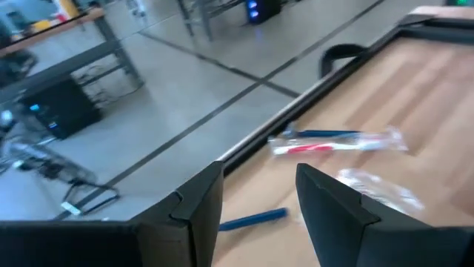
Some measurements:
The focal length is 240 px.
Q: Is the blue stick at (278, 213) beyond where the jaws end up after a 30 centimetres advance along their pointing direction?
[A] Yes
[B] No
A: [B] No
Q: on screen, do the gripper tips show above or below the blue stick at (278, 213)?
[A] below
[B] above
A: [B] above
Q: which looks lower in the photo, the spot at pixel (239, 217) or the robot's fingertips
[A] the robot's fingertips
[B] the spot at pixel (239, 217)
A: [B] the spot at pixel (239, 217)
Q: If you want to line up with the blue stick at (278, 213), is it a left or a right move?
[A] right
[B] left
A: [A] right
